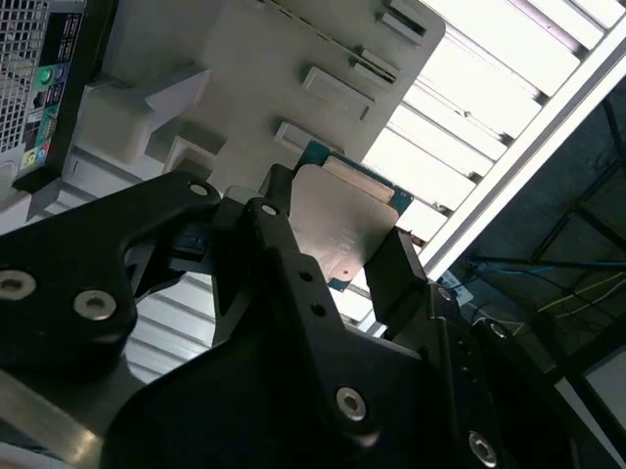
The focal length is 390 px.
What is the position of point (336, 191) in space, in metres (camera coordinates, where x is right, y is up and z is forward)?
(0.009, 0.015, 0.138)

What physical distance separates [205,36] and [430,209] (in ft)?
0.78

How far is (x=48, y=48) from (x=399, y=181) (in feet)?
0.92

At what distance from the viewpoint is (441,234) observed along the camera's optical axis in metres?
0.37

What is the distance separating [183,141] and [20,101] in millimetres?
105

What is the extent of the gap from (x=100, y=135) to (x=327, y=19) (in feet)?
0.60

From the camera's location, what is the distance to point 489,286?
1362 mm

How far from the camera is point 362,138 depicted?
31.9 cm

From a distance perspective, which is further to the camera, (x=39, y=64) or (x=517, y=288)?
(x=517, y=288)

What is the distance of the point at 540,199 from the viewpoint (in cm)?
120.3

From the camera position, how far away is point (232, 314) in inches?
3.80

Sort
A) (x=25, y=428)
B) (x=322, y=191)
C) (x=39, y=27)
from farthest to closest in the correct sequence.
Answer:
(x=39, y=27)
(x=322, y=191)
(x=25, y=428)

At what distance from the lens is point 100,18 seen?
27.4 cm

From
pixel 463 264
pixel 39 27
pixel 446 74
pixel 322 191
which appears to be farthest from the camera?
pixel 463 264

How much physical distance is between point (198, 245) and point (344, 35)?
0.788 feet

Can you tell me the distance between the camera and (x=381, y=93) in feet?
0.99

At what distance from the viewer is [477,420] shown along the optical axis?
0.234 feet

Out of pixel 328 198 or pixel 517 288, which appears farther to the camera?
pixel 517 288

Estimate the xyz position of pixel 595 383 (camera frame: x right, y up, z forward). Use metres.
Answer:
(0.870, -0.464, 1.174)

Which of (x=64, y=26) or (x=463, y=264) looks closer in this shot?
(x=64, y=26)

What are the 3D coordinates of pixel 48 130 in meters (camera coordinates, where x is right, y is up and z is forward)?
(-0.207, 0.080, 0.301)

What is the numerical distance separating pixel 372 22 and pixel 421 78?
0.189 feet

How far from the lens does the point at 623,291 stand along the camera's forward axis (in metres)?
1.37
